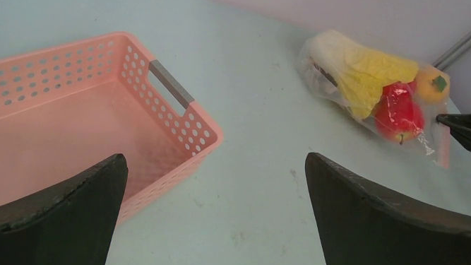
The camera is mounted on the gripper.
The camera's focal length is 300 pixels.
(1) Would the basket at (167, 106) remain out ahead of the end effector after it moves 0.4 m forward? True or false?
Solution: false
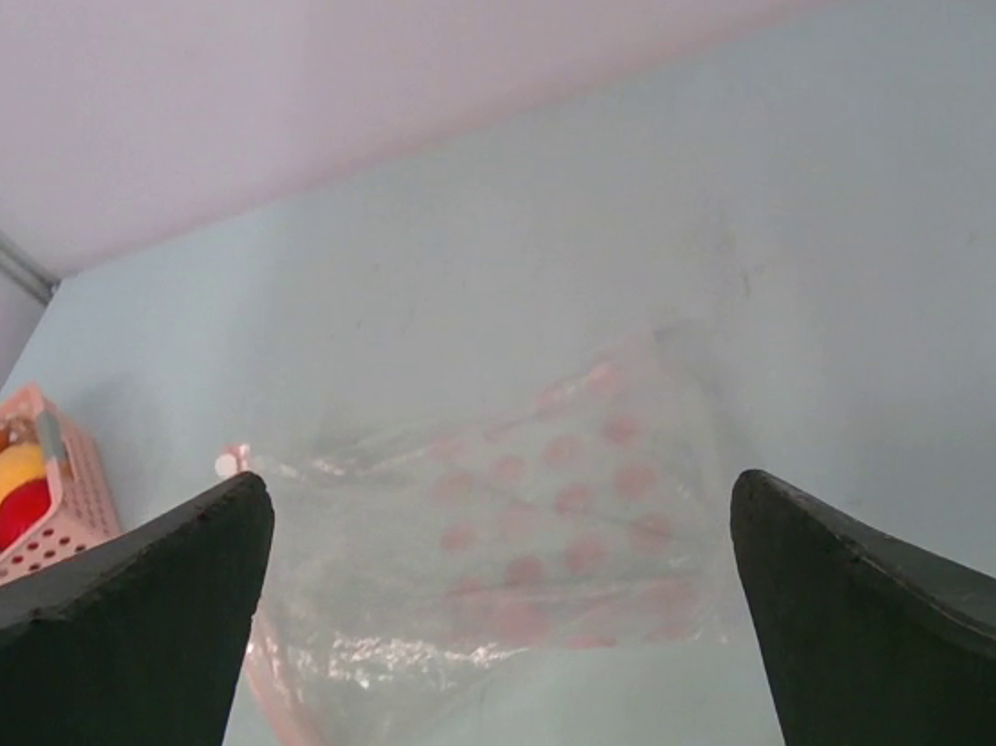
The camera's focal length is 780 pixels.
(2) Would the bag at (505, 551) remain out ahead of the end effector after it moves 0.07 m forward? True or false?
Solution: true
